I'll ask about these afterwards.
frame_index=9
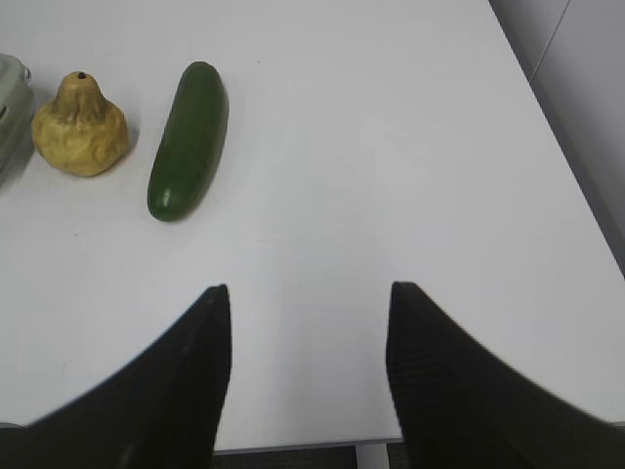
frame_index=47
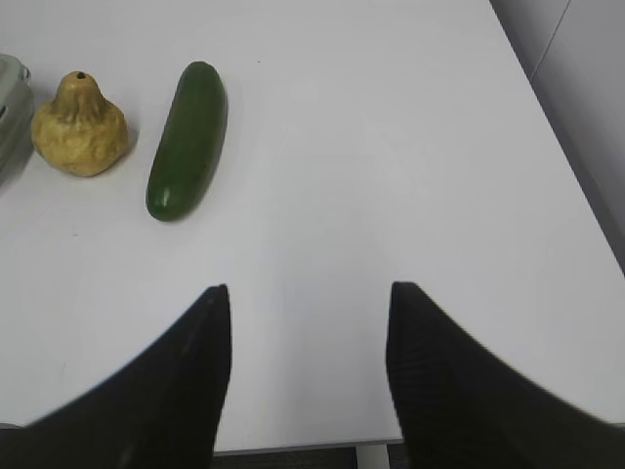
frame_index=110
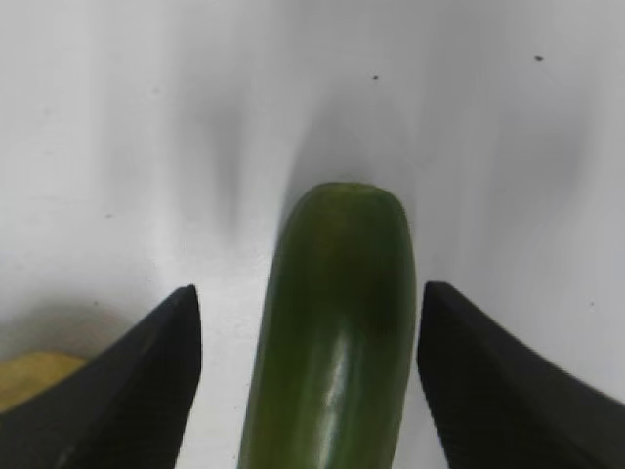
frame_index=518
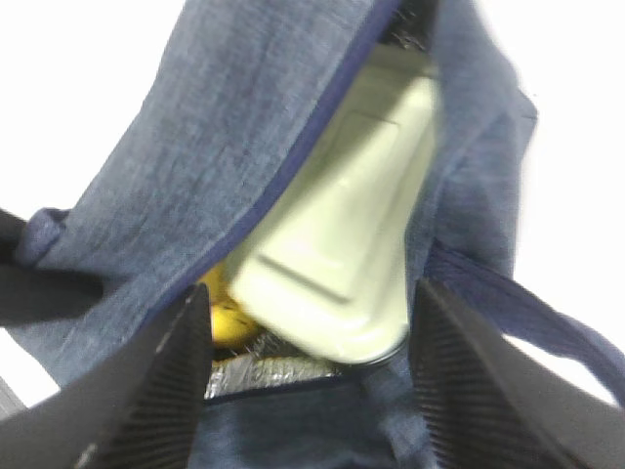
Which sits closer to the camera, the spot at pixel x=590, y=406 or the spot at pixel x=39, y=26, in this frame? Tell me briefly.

The spot at pixel x=590, y=406 is in front.

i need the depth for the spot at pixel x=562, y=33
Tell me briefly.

The spot at pixel x=562, y=33 sits about 27.9 cm away.

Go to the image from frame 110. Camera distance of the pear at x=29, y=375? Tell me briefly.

That's 14.3 cm.

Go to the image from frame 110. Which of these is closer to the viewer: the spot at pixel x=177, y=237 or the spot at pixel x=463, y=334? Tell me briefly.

Closer: the spot at pixel x=463, y=334

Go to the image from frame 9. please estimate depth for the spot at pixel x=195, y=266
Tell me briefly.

It's roughly 38.1 cm from the lens.

